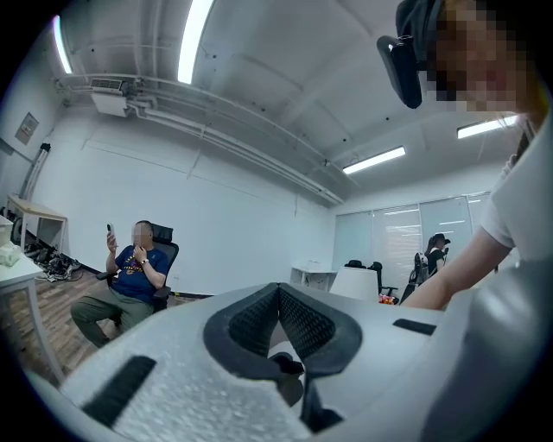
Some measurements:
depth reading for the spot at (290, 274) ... 289 centimetres
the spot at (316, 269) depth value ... 267 centimetres
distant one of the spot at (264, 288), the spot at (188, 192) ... the spot at (188, 192)
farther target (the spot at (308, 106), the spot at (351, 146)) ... the spot at (351, 146)
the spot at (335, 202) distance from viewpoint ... 350 centimetres
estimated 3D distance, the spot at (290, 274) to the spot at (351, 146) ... 322 centimetres
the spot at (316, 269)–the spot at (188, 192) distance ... 294 centimetres
